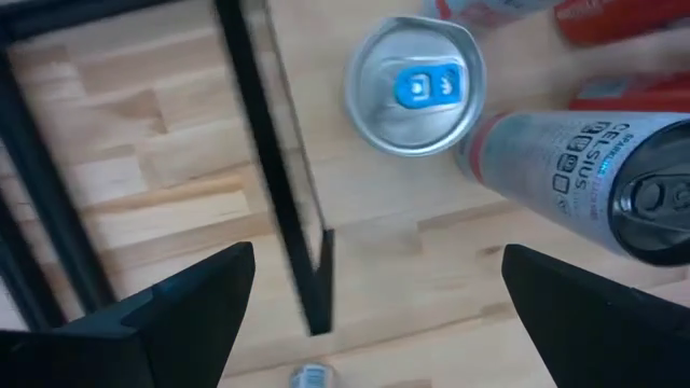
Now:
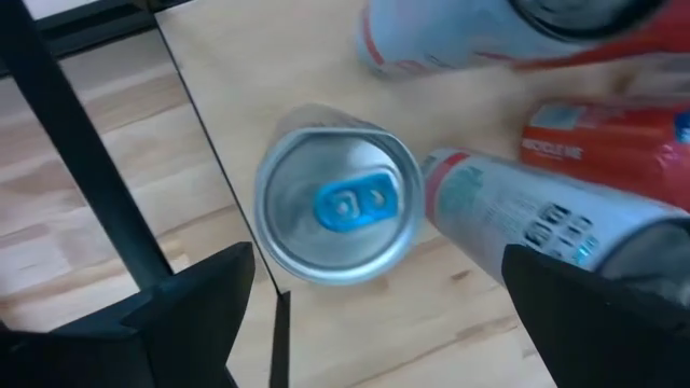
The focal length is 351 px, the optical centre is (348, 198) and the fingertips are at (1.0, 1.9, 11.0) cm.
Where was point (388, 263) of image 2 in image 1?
[448, 143]
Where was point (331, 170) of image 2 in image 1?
[413, 56]
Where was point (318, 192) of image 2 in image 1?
[400, 73]
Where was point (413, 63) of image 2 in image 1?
[480, 6]
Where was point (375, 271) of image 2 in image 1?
[437, 149]
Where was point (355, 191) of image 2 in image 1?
[429, 75]
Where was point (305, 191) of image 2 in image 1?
[390, 71]
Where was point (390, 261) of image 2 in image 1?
[451, 142]
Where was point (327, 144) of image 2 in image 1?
[413, 34]
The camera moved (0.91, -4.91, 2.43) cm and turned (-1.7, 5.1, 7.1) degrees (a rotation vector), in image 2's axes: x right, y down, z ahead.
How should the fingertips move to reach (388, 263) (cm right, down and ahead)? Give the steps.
In image 1: (448, 143)
Lens distortion: small
Corrected for the turn = (448, 143) rotated by (1.7, -5.1, -7.1) degrees = (407, 124)
Parallax in y = 124 − 263 = -139 px
Pixels from centre = 124 − 198 = -74 px
Depth = (focal length × move down − pixels from centre × move ahead) ÷ parallax = (351 × (-4.91) − (-74) × 2.43) ÷ (-139) = (-1723.41 − (-179.82)) ÷ (-139) = -1543.59 ÷ (-139) = 11.1 cm
Right of the camera = (x − centre x) × depth ÷ focal length = (388 − 348) × 11.1 ÷ 351 = 1.3 cm
Down from the camera = (y − centre y) × depth ÷ focal length = (263 − 198) × 11.1 ÷ 351 = 2.1 cm
Offset = (right, down, depth) − fingertips = (1.3, 2.1, 11.1) − (1.0, 1.9, 11.0) = (0.3, 0.2, 0.1) cm
Between the fingers? yes
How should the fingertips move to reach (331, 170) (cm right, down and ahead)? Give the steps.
In image 1: (413, 56)
Lens distortion: small
Corrected for the turn = (413, 56) rotated by (1.7, -5.1, -7.1) degrees = (363, 40)
Parallax in y = 40 − 170 = -130 px
Pixels from centre = 40 − 198 = -158 px
Depth = (focal length × move down − pixels from centre × move ahead) ÷ parallax = (351 × (-4.91) − (-158) × 2.43) ÷ (-130) = (-1723.41 − (-383.94)) ÷ (-130) = -1339.47 ÷ (-130) = 10.3 cm
Right of the camera = (x − centre x) × depth ÷ focal length = (331 − 348) × 10.3 ÷ 351 = -0.5 cm
Down from the camera = (y − centre y) × depth ÷ focal length = (170 − 198) × 10.3 ÷ 351 = -0.8 cm
Offset = (right, down, depth) − fingertips = (-0.5, -0.8, 10.3) − (1.0, 1.9, 11.0) = (-1.5, -2.7, -0.7) cm
Between the fingers? no
